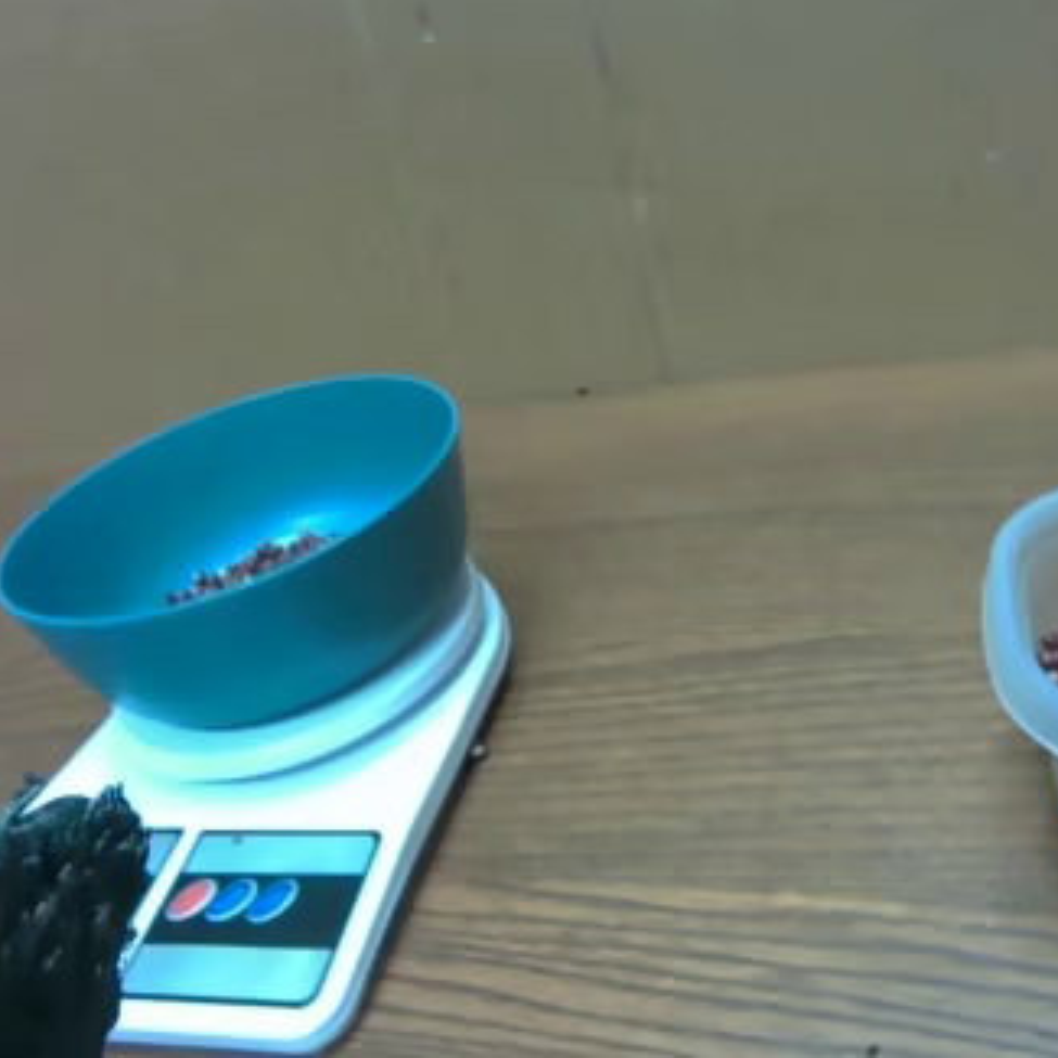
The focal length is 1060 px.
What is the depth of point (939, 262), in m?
0.58
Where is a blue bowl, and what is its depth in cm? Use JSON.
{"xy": [323, 457], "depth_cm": 46.2}
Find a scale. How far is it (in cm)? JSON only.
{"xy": [294, 808], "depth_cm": 34.6}
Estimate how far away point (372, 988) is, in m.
0.31
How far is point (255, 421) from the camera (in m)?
0.46
